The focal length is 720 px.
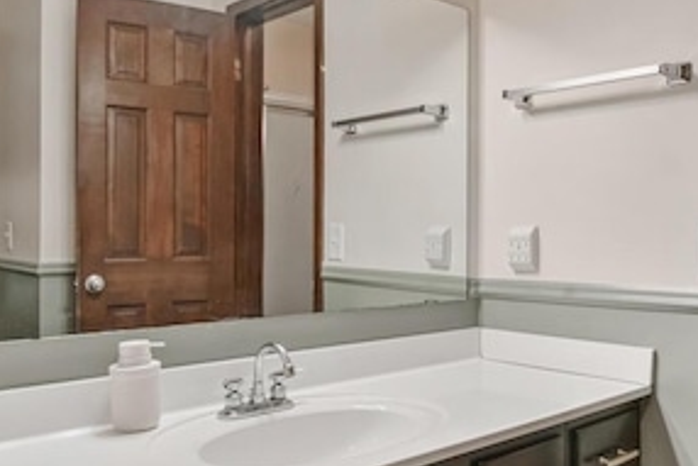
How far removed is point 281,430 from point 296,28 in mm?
926

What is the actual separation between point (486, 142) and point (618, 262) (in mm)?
542

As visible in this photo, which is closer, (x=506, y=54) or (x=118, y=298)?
(x=118, y=298)

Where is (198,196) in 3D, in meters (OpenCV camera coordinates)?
(-0.31, -0.08, 1.61)

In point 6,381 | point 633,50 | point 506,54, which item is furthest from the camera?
point 506,54

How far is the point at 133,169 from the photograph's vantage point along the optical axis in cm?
154

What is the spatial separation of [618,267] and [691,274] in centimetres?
19

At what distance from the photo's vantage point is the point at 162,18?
5.12 ft

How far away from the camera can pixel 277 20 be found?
172 centimetres

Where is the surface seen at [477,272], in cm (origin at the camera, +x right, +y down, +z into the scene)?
(38, 11, 204)

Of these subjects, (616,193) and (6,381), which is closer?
(6,381)

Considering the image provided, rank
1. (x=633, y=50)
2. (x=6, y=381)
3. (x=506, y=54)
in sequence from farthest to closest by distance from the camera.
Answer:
1. (x=506, y=54)
2. (x=633, y=50)
3. (x=6, y=381)

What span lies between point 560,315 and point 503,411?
18.1 inches

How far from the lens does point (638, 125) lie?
1.65m

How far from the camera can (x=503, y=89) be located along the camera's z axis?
1974 mm

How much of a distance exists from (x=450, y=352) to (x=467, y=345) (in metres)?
0.07

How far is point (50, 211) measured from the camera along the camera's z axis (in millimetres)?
1443

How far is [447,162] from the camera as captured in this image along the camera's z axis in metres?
2.01

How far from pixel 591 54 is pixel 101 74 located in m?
1.13

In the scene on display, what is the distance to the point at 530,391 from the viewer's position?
1635 mm

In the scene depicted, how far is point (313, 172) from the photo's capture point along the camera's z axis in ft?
5.96

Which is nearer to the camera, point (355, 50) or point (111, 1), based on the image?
point (111, 1)

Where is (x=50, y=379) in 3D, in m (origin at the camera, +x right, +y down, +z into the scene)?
(-0.53, 0.26, 1.40)
